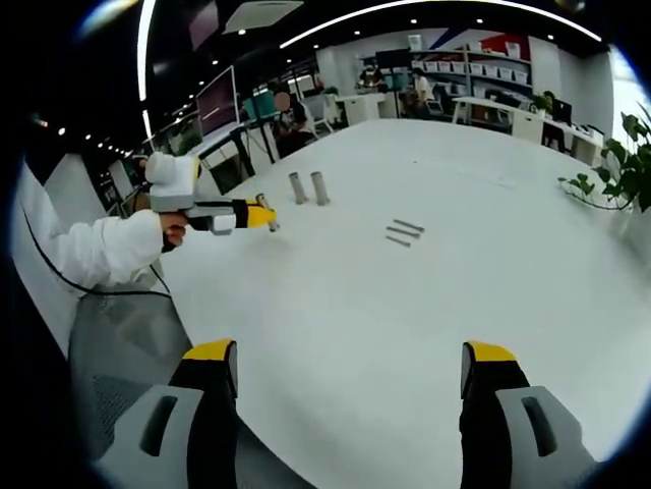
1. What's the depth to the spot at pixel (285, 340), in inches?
8.5 inches.
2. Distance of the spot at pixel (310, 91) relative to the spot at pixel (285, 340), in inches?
235.5 inches.
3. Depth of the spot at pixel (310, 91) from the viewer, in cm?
443.1 centimetres.
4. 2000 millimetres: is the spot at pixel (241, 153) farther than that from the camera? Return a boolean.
False
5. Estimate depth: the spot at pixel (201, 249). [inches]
15.4 inches.
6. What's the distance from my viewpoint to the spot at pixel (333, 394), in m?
0.164 metres.
